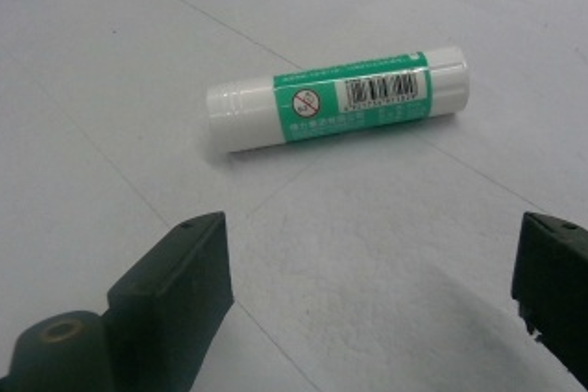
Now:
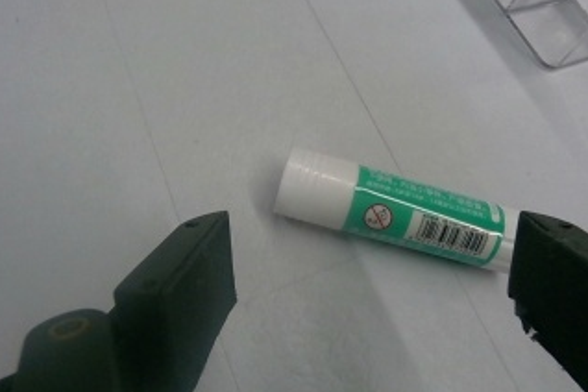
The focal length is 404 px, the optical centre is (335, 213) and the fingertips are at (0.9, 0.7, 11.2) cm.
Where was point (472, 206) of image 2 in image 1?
[388, 58]
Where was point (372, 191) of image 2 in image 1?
[290, 85]
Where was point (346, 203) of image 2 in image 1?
[272, 105]
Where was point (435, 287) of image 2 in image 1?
[401, 153]
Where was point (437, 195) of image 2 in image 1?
[352, 63]
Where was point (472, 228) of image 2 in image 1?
[395, 73]
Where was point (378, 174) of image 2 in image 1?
[291, 73]
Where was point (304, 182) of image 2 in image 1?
[226, 105]
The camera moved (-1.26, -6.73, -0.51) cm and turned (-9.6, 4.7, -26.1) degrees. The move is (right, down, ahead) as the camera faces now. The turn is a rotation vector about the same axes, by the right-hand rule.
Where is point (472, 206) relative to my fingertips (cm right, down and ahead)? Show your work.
Same point in image 1: (388, 58)
Lens distortion: small
Without the rotation = (388, 58) rotated by (9.6, -4.7, 26.1) degrees = (441, 15)
Parallax in y = 15 − 206 = -191 px
Pixels from centre = 15 − 213 = -198 px
Depth = (focal length × move down − pixels from centre × move ahead) / parallax = (404 × (-6.73) − (-198) × (-0.51)) / (-191) = (-2718.92 − 100.98) / (-191) = -2819.9 / (-191) = 14.8 cm
Right of the camera = (x − centre x) × depth / focal length = (472 − 335) × 14.8 / 404 = 5.0 cm
Down from the camera = (y − centre y) × depth / focal length = (206 − 213) × 14.8 / 404 = -0.3 cm
From the fingertips = (right, down, depth) − fingertips = (5.0, -0.3, 14.8) − (0.9, 0.7, 11.2) = (4.1, -1.0, 3.6) cm
Between the fingers? no
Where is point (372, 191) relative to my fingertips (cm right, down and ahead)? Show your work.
Same point in image 1: (290, 85)
Lens distortion: small
Without the rotation = (290, 85) rotated by (9.6, -4.7, 26.1) degrees = (335, -9)
Parallax in y = -9 − 191 = -200 px
Pixels from centre = -9 − 213 = -222 px
Depth = (focal length × move down − pixels from centre × move ahead) / parallax = (404 × (-6.73) − (-222) × (-0.51)) / (-200) = (-2718.92 − 113.22) / (-200) = -2832.14 / (-200) = 14.2 cm
Right of the camera = (x − centre x) × depth / focal length = (372 − 335) × 14.2 / 404 = 1.3 cm
Down from the camera = (y − centre y) × depth / focal length = (191 − 213) × 14.2 / 404 = -0.8 cm
From the fingertips = (right, down, depth) − fingertips = (1.3, -0.8, 14.2) − (0.9, 0.7, 11.2) = (0.4, -1.5, 3.0) cm
Between the fingers? no
